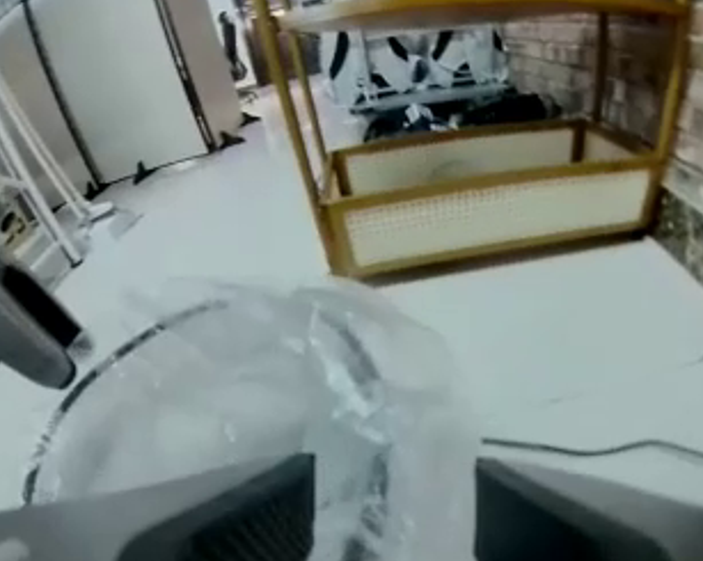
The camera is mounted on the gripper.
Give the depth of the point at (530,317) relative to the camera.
50.6cm

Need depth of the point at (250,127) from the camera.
230.9cm

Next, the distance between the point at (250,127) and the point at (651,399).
256.6cm

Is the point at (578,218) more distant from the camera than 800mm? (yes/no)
no

